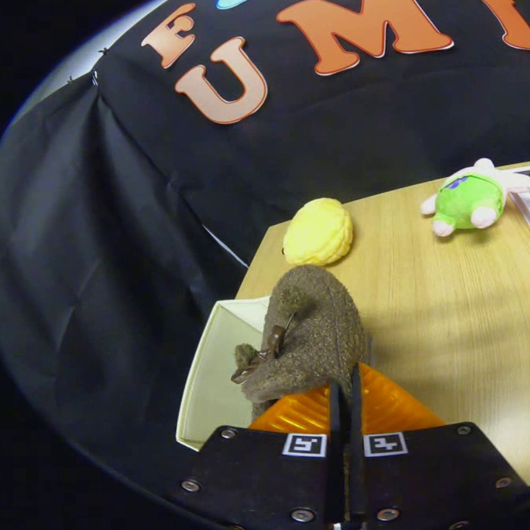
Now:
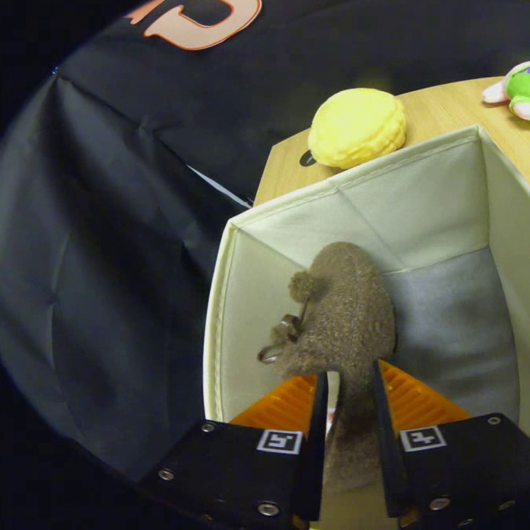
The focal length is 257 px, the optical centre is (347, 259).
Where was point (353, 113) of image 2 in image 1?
[310, 228]
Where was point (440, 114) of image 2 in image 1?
[386, 222]
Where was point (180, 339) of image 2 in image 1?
[169, 362]
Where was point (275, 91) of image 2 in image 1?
[277, 178]
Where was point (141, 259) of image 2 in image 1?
[152, 293]
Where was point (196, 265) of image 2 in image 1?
[196, 306]
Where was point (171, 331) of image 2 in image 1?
[163, 353]
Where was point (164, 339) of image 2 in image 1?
[156, 358]
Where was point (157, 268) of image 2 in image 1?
[163, 303]
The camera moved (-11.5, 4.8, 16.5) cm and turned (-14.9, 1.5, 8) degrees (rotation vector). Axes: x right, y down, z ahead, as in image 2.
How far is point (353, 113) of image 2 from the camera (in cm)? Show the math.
In image 1: (310, 228)
Lens distortion: too large to triangulate
Depth by eye ≈ 31.3 cm
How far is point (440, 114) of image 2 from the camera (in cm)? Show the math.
In image 1: (386, 222)
Lens distortion: too large to triangulate
Depth by eye ≈ 37.4 cm
